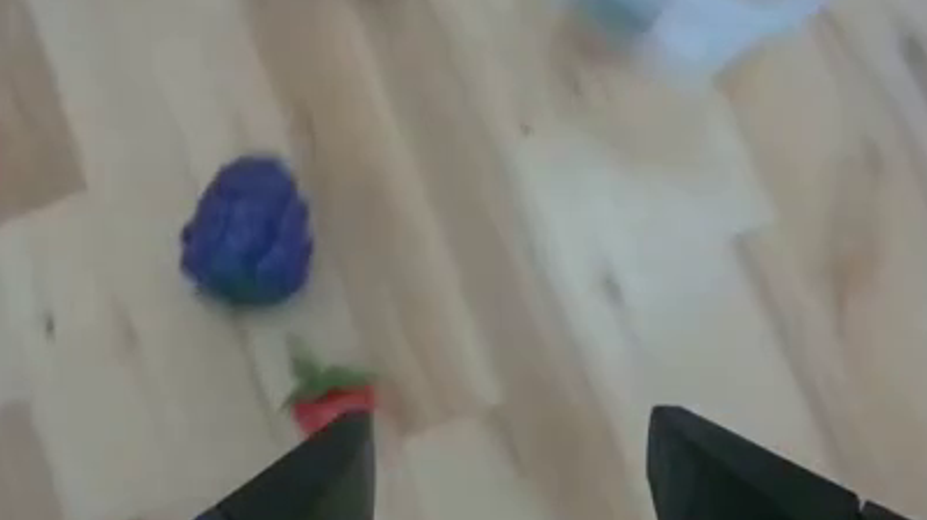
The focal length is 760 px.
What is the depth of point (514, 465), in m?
0.31
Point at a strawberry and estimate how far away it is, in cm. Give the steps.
Location: (333, 393)
Endpoints: (297, 387), (373, 393)
Apparent size = sqrt((373 - 297)^2 + (393 - 387)^2) = 76 px
True size ≈ 3.0 cm
Depth = focal length * true size / apparent size = 760 * 3.0 / 76 = 30.0 cm
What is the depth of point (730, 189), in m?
0.31
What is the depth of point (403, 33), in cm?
32.6
